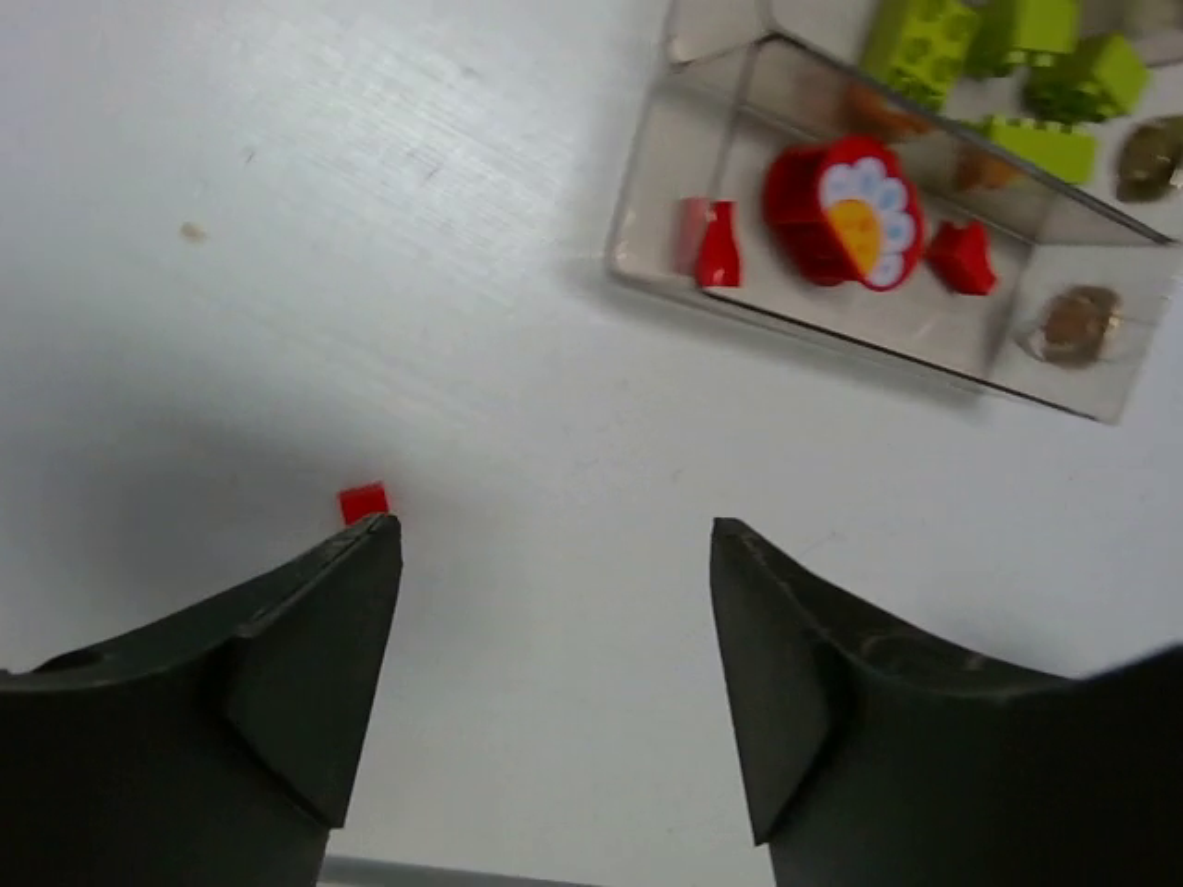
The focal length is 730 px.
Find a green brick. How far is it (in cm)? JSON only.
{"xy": [1058, 148], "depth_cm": 30.1}
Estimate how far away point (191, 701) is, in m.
0.07
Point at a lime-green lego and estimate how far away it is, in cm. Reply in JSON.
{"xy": [1024, 32], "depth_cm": 27.8}
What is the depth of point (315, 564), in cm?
11.3
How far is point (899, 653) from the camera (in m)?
0.08
